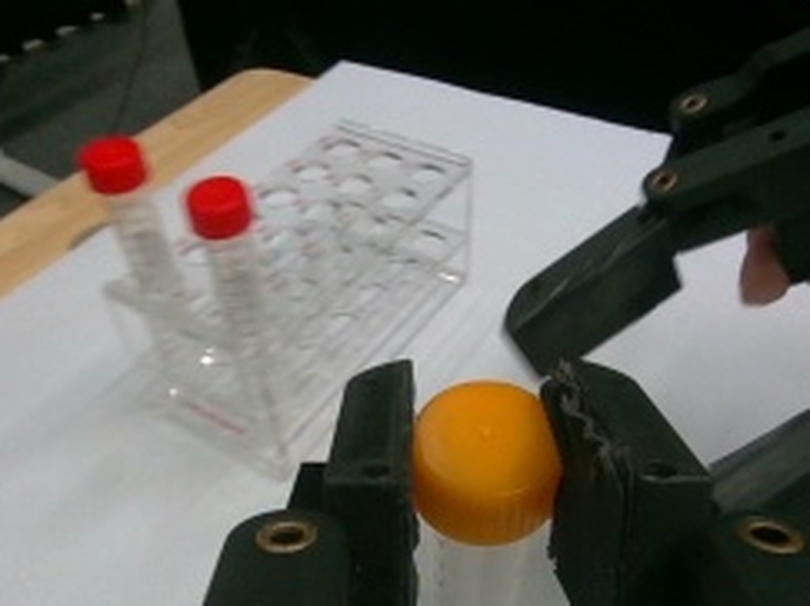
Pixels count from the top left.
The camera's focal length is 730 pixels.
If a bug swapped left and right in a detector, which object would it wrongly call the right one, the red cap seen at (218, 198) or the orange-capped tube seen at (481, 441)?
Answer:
the red cap
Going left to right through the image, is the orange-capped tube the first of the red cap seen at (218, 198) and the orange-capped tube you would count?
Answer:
no
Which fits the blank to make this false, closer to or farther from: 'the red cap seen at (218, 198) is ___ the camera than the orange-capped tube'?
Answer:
closer to
